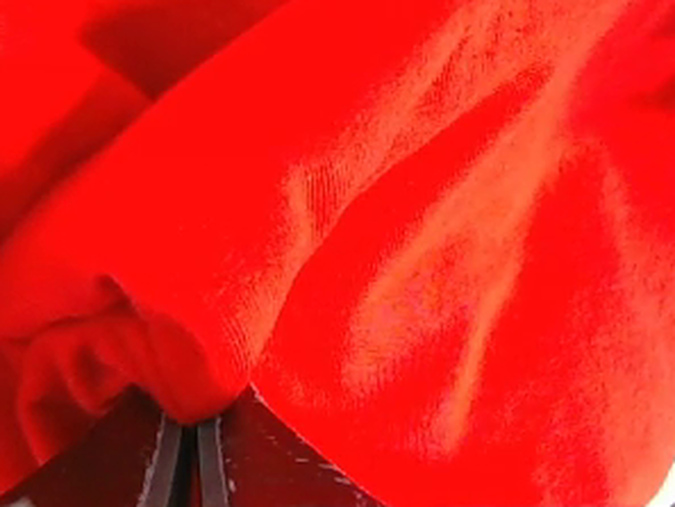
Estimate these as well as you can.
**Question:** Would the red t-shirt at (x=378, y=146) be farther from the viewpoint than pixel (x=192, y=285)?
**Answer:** Yes.

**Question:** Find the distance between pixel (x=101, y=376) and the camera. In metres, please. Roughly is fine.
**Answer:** 0.11m.

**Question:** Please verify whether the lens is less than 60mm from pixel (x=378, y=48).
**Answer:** No.

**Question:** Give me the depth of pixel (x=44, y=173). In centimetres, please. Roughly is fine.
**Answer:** 12cm.

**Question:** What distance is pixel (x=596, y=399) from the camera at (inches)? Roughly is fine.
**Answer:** 8in.

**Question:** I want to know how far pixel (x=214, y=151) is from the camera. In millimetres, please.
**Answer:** 116mm.

